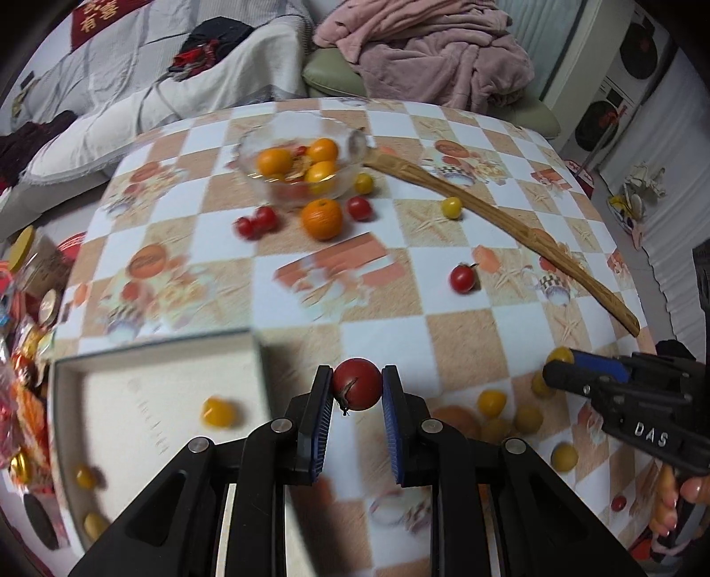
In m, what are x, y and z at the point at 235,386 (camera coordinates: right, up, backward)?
(-0.085, -0.058, -0.171)

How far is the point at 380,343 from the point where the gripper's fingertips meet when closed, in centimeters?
7.0

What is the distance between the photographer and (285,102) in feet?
1.059

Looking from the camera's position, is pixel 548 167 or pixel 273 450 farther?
pixel 548 167

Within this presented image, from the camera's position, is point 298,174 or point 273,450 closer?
point 273,450

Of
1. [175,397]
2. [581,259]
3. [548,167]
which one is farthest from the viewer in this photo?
[548,167]

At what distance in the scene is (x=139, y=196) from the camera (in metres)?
0.241

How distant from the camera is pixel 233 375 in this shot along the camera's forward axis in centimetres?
17.4

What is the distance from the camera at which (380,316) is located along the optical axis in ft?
0.680

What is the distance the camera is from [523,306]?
22.6cm

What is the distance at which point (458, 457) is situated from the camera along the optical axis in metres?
0.064

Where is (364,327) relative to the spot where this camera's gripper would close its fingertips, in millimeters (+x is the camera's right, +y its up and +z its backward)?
(6, 17, -72)

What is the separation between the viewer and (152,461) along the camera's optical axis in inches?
5.26

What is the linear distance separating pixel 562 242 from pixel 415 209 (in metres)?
0.206

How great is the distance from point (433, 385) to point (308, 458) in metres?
0.138

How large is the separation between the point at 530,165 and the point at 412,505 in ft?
1.581

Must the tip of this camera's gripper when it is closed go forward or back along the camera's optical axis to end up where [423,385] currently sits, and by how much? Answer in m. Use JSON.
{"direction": "forward", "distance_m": 0.057}

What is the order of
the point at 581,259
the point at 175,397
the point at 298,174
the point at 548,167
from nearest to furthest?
1. the point at 175,397
2. the point at 298,174
3. the point at 581,259
4. the point at 548,167

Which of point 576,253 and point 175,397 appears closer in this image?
point 175,397

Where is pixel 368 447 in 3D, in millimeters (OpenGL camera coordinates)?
(8, -97, -166)

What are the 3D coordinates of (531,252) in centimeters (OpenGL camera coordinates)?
(19.3, 5.6, -25.7)

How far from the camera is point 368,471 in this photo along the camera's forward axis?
0.520 feet

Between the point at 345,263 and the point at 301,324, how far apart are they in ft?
0.205

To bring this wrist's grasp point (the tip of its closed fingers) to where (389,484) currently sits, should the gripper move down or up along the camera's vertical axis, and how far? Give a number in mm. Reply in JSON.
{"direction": "down", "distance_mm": 88}

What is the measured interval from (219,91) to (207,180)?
0.726 metres

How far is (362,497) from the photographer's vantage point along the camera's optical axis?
15.0 cm

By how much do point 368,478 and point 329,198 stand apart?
22.6 cm
